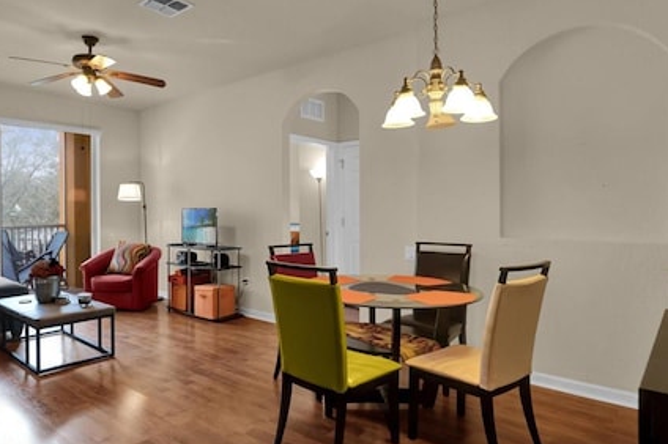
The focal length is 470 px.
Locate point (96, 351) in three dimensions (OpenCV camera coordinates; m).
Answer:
(-2.06, 1.12, 3.90)

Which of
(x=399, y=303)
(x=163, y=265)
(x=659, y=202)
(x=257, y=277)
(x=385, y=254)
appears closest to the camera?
(x=399, y=303)

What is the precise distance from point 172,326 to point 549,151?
388 cm

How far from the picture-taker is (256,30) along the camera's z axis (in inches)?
158

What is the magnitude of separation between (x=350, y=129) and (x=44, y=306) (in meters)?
4.74

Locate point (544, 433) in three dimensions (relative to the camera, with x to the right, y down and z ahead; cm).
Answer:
(115, 118, 280)

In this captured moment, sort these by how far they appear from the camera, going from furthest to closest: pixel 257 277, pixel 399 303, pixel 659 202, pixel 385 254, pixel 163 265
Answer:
pixel 163 265
pixel 257 277
pixel 385 254
pixel 659 202
pixel 399 303

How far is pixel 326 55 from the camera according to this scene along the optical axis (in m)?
4.67

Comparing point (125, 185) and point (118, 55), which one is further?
point (125, 185)

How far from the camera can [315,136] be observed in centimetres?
666

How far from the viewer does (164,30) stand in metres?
3.91

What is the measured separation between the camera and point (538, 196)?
367 cm

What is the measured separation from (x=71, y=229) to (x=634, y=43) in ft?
23.9

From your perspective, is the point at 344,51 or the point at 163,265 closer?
the point at 344,51

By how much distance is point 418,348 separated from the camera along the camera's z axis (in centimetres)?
285

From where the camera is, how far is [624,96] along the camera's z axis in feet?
11.0

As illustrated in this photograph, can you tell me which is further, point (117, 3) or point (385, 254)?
point (385, 254)

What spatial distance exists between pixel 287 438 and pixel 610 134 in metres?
2.86

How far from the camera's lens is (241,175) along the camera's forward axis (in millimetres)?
5528

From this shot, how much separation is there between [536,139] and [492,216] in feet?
2.10

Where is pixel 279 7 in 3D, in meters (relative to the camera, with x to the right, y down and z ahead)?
(-0.43, -1.64, 3.56)

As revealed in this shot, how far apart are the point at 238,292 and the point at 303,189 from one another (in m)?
2.11

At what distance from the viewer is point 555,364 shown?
3508 mm
